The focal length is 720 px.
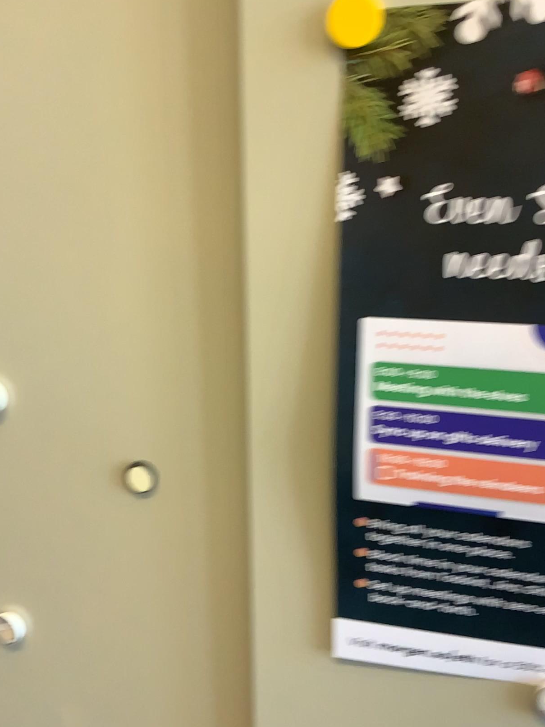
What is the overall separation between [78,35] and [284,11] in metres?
0.15

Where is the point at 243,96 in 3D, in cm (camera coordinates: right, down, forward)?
(-2, -17, 45)

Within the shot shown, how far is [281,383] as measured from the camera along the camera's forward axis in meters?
0.50

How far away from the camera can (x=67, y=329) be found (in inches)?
21.8

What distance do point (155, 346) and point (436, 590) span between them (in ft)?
0.85

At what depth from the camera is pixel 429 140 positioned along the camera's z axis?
0.42m

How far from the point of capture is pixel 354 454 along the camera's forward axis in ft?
1.56

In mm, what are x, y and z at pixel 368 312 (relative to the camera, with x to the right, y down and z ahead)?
(60, -32, 452)

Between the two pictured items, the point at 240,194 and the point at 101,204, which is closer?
the point at 240,194

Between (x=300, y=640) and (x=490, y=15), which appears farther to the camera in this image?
(x=300, y=640)

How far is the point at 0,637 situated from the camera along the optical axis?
673 mm

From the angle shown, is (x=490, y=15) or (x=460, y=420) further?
(x=460, y=420)

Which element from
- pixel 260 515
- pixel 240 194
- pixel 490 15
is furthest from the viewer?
pixel 260 515

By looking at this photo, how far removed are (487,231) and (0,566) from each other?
0.49 m

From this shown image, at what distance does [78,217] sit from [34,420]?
0.56ft

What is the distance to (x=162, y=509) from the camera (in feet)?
1.87

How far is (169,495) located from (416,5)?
380 mm

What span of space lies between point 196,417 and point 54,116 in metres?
0.24

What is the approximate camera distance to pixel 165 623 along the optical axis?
60 cm

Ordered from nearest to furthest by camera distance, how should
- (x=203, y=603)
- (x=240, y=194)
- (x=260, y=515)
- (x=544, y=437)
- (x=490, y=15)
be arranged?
(x=490, y=15), (x=544, y=437), (x=240, y=194), (x=260, y=515), (x=203, y=603)

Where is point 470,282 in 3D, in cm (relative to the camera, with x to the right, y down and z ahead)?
(12, -5, 42)

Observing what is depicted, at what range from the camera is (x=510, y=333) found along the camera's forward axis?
1.38 ft

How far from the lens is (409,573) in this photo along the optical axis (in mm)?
485
